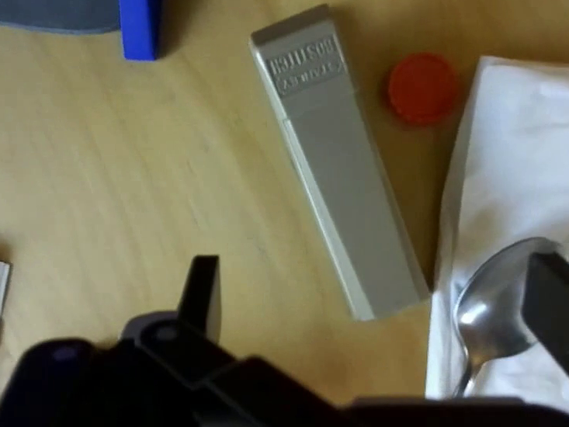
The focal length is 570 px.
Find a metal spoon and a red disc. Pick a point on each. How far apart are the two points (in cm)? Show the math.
Metal spoon: at (491, 328), depth ≈ 24.5 cm
Red disc: at (422, 91), depth ≈ 25.5 cm
Difference across the image ≈ 10.7 cm
Depth difference = 25.5 - 24.5 = 1.0 cm
Total distance = √(difference across the image² + depth difference²) = √(10.7² + 1.0²) = 10.7 cm
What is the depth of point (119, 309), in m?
0.28
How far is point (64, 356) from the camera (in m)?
0.11
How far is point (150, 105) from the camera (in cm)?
27.0
